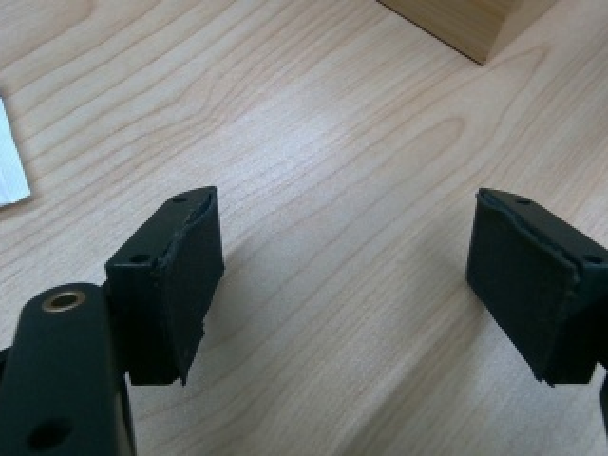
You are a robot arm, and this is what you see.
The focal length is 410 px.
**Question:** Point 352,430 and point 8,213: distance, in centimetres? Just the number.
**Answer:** 10.4

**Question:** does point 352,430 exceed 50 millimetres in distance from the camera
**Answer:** yes

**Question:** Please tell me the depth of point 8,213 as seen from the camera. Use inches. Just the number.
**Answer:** 4.4

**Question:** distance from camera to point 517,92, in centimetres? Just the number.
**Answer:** 13.2

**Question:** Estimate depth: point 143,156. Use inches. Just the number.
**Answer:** 4.7

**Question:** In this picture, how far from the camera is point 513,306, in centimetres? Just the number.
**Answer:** 7.7

